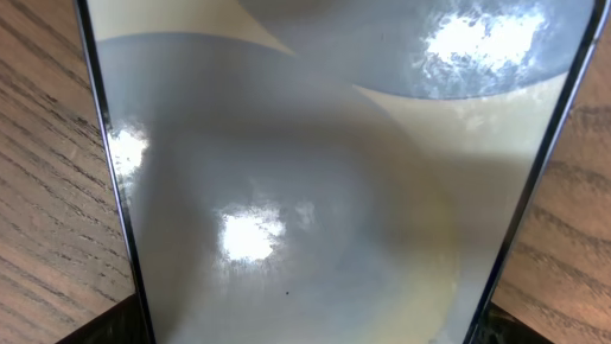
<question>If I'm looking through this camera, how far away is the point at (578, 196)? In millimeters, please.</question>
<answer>76 millimeters, roughly.</answer>
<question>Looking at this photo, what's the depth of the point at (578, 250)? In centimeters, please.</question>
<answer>Somewhere near 8.2 centimeters.</answer>
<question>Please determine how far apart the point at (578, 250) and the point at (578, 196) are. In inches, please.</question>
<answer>Roughly 0.6 inches in a straight line.</answer>
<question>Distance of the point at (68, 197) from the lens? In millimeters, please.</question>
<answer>The depth is 82 millimeters.</answer>
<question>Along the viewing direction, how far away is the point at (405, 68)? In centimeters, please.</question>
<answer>I'd say 6.0 centimeters.</answer>
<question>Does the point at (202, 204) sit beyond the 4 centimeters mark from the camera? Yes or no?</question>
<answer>yes</answer>
